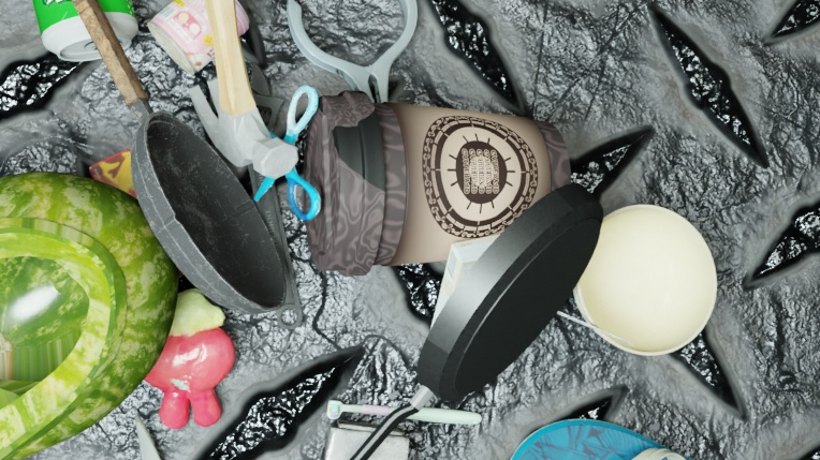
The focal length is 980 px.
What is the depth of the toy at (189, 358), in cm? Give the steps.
Opposite edges: (218, 306), (170, 428)
Real span ≈ 12.3 cm
Span in pixels = √((218 − 170)² + (428 − 306)²) = 131 px
Depth = focal length × real span / span in pixels = 980 × 12.3 / 131 = 92.0 cm
